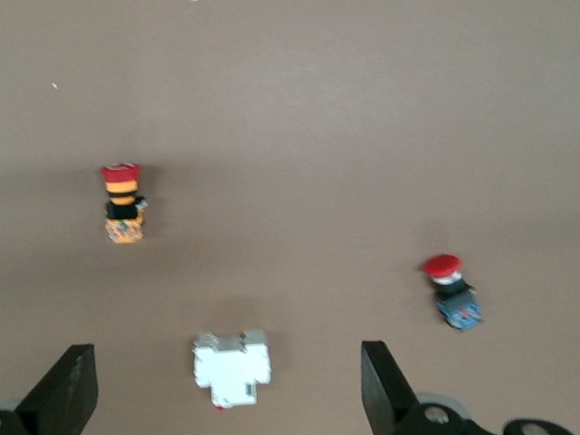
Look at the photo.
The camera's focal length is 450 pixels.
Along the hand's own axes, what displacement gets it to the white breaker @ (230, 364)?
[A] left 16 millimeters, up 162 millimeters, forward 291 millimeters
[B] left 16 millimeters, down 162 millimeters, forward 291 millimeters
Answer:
B
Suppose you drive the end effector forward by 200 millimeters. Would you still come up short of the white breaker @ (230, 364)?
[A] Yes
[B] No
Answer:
A
